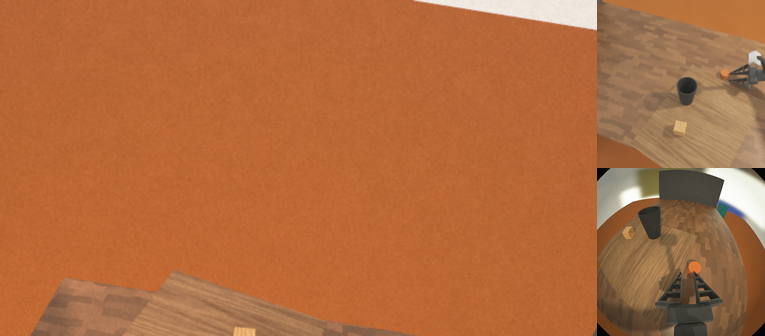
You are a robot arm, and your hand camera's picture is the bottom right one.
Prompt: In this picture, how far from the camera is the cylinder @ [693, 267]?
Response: Roughly 6.1 in.

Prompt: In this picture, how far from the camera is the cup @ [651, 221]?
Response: Roughly 6.2 in.

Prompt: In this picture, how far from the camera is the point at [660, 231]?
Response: Roughly 8.7 in.

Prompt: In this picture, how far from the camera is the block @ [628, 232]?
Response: Roughly 7.7 in.

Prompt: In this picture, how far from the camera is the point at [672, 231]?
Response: Roughly 9.9 in.

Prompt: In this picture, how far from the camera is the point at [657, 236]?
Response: Roughly 8.6 in.

